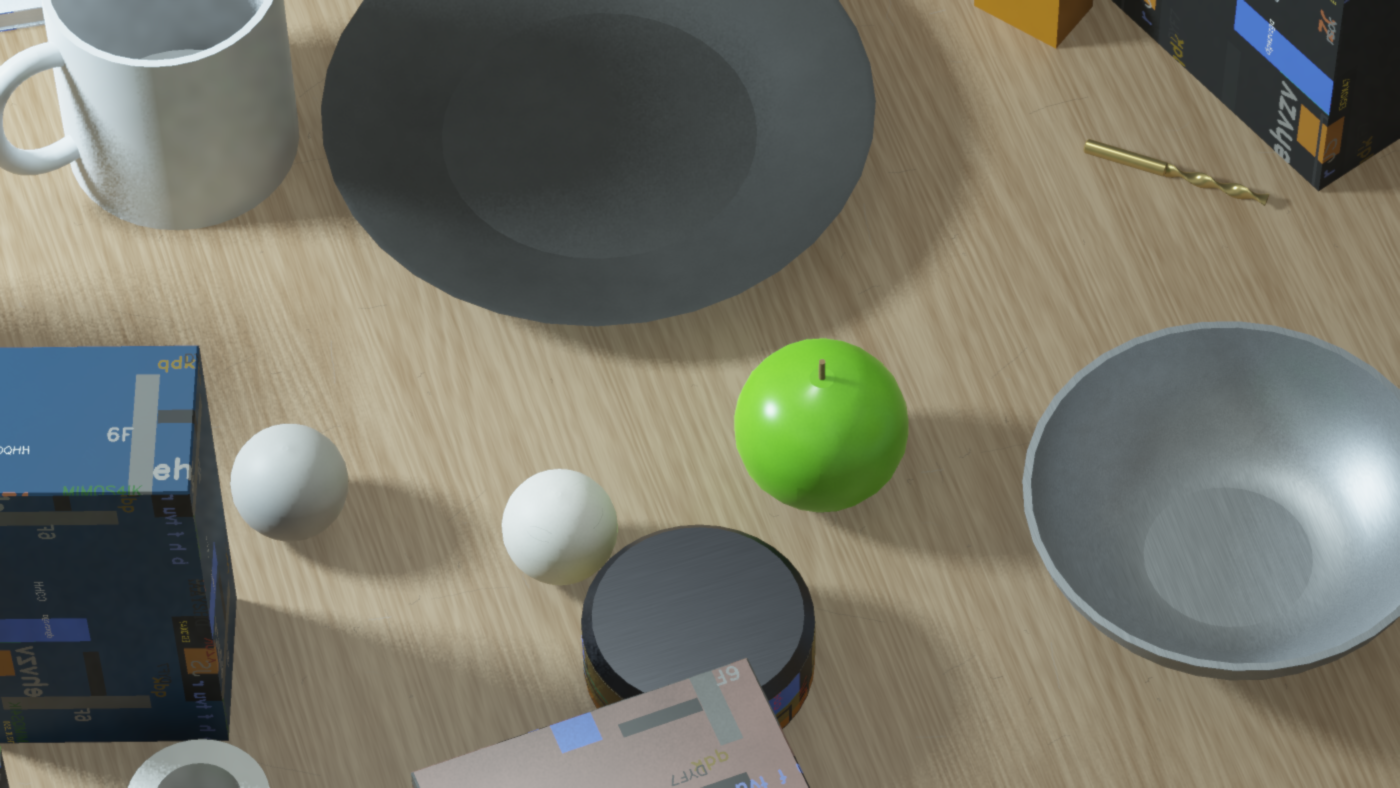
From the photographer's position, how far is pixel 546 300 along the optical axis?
2.004 m

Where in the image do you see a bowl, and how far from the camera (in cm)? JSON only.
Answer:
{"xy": [1223, 499], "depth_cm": 196.1}

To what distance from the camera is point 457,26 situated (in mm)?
2095

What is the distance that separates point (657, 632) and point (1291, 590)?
239 mm

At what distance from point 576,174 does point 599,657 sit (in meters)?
0.248

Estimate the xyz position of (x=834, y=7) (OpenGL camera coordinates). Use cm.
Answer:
(5.3, 15.4, -208.2)

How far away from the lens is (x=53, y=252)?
204.2cm

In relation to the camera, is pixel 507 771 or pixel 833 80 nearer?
pixel 507 771

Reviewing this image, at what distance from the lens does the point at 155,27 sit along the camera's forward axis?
6.834 ft

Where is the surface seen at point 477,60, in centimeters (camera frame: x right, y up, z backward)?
(-8.9, 13.3, -209.2)

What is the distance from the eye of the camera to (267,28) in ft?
6.528

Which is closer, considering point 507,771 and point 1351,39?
point 507,771

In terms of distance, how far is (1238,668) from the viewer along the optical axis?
1.867m

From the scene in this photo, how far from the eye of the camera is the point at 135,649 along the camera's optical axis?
6.097ft

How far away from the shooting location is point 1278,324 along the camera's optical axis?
2014mm

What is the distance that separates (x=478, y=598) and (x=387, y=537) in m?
0.044

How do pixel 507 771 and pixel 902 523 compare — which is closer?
pixel 507 771

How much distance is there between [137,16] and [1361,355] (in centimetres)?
49.9
